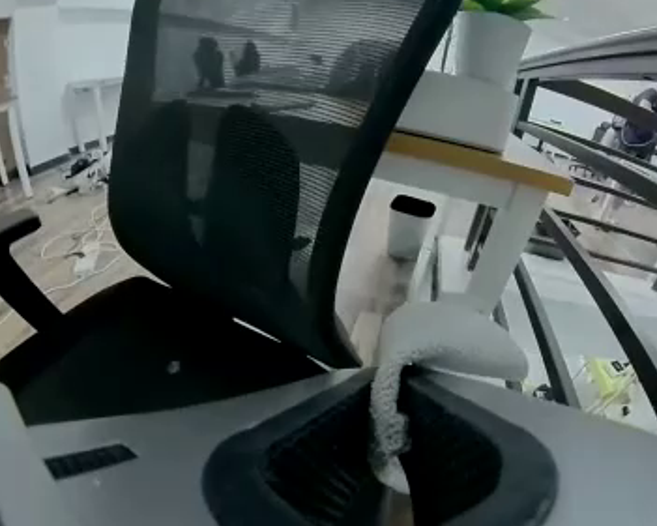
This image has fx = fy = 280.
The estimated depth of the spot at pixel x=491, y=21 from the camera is 228 mm.
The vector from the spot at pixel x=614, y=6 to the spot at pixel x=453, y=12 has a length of 5570 mm.
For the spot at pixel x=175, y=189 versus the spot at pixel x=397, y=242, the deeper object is the spot at pixel x=397, y=242.
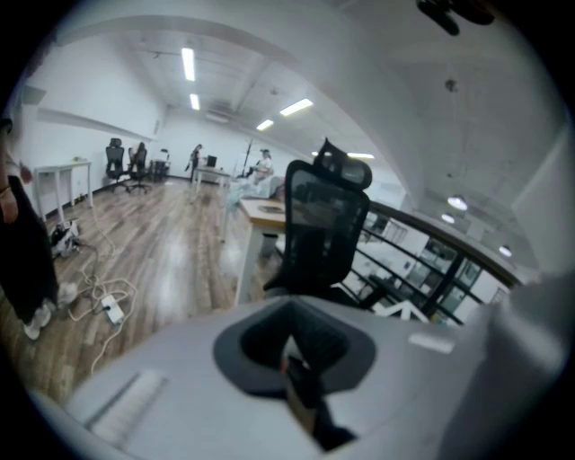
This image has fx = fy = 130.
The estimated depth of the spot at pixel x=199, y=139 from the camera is 3901 mm.
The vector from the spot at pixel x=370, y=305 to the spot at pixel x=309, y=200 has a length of 617 mm.
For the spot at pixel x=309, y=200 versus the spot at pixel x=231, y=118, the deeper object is the spot at pixel x=231, y=118.
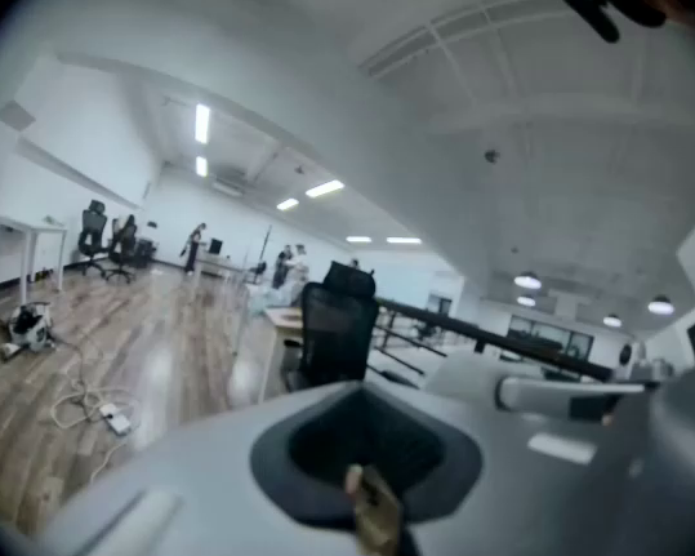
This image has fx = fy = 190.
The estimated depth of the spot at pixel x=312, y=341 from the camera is 913 mm.
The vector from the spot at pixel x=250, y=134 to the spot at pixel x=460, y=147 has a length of 3663 mm.
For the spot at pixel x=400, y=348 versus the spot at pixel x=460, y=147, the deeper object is the spot at pixel x=400, y=348.
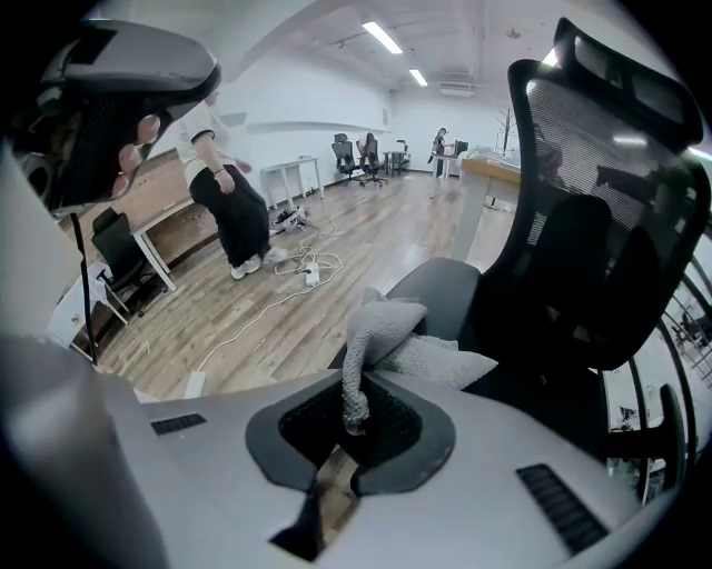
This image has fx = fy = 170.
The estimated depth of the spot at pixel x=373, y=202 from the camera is 2372 mm.
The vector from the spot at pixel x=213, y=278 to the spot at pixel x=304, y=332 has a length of 1161 mm.
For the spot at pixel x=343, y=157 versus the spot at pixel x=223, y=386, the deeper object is the spot at pixel x=343, y=157.
